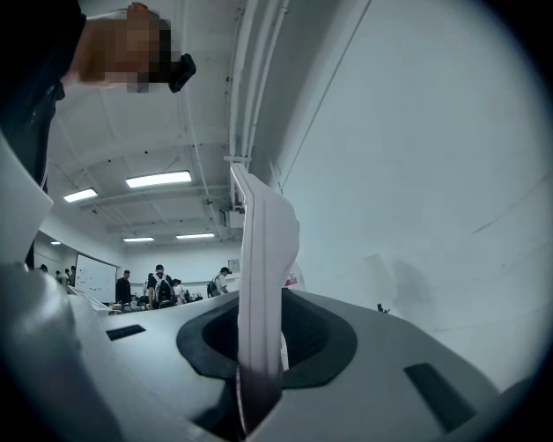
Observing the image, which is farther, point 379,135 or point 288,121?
point 288,121

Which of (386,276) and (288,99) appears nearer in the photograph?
(386,276)

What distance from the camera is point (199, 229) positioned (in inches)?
160.20

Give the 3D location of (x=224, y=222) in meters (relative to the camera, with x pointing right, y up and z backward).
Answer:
(-1.414, -0.037, -3.511)

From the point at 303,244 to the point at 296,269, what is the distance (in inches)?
11.40

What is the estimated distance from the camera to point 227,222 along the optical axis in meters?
3.519

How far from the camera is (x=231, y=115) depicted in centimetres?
119.3

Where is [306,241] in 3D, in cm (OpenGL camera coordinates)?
(26.7, -18.2, -114.7)

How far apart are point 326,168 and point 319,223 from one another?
15.62 inches

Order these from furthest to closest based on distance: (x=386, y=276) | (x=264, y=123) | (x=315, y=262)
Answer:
(x=264, y=123) → (x=315, y=262) → (x=386, y=276)

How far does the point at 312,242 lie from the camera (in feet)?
3.502

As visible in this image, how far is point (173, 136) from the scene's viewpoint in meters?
1.836

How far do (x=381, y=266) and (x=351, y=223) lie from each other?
322mm

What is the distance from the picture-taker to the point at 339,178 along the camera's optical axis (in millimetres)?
745

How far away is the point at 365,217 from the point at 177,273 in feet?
17.369

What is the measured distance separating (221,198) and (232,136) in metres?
2.034

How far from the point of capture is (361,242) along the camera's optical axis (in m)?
0.621

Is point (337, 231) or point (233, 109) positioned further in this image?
point (233, 109)

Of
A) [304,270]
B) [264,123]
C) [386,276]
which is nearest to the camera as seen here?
[386,276]

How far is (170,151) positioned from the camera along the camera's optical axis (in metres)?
2.041

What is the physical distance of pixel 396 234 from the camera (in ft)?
1.447

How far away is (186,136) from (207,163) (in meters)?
0.745

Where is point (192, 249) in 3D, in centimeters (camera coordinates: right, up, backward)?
(-309.5, -105.8, -436.6)
